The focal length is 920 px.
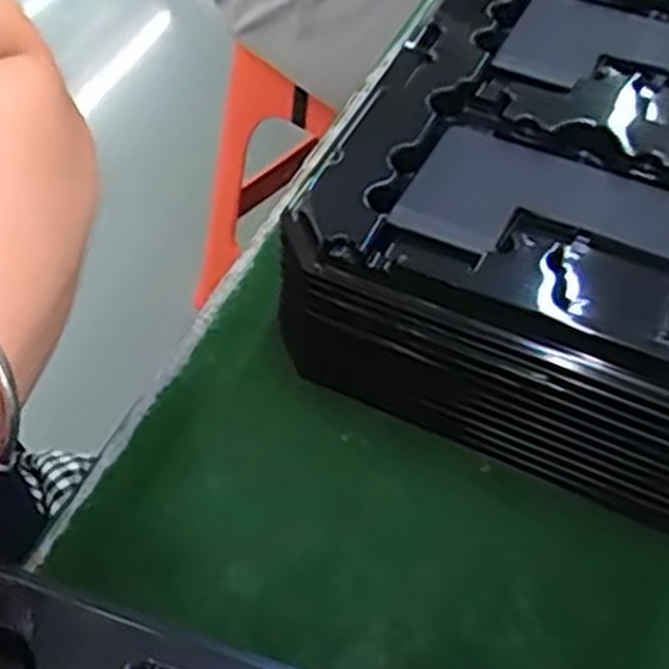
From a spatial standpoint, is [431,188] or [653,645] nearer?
[653,645]

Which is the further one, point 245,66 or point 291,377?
point 245,66

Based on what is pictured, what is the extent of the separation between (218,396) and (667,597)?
0.540 feet

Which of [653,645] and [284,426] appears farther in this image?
[284,426]

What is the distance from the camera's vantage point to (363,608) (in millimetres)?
289

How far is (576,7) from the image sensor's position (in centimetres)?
40.9

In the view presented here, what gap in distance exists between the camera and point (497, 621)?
11.39 inches

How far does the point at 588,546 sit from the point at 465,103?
16.6 centimetres

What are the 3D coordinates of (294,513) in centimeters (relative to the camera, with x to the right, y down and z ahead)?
(-1.4, 6.0, 30.6)

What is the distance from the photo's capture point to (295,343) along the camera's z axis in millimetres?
341

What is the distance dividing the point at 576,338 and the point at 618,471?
0.056m

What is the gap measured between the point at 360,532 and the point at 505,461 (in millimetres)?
60

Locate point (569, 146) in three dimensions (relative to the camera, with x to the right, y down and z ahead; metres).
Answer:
(0.082, -0.066, 0.342)

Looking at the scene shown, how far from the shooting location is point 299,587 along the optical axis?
0.949ft

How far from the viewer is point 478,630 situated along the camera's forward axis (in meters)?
0.287

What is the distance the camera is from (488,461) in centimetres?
32.8

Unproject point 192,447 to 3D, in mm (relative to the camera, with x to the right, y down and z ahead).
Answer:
(-51, 40, 321)

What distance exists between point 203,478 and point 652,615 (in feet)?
0.493

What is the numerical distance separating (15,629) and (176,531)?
0.306 feet

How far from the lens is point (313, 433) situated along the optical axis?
1.083 feet

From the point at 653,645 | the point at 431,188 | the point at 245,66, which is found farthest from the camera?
the point at 245,66

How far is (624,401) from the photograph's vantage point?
0.285 metres

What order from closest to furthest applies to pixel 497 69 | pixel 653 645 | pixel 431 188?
pixel 653 645
pixel 431 188
pixel 497 69
